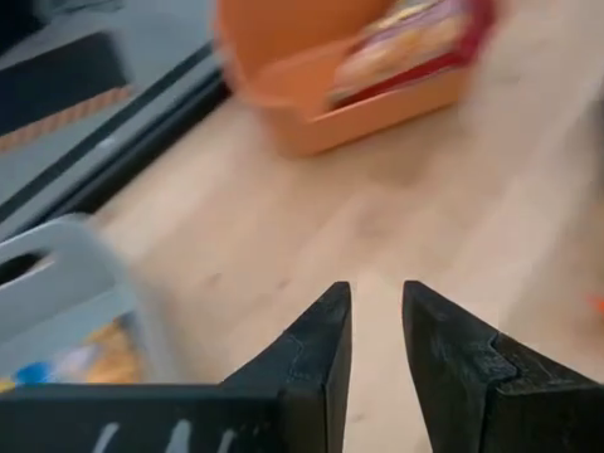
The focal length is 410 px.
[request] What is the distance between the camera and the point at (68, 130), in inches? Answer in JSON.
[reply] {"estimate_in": 61.4}
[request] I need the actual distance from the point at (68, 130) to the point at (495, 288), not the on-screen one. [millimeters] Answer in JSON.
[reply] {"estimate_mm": 1668}
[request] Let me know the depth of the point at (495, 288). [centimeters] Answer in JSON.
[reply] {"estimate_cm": 26.3}
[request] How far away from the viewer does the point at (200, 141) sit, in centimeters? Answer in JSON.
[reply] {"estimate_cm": 37.0}
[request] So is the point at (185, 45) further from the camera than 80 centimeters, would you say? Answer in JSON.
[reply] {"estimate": true}
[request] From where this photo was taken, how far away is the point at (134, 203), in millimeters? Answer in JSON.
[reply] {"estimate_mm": 349}
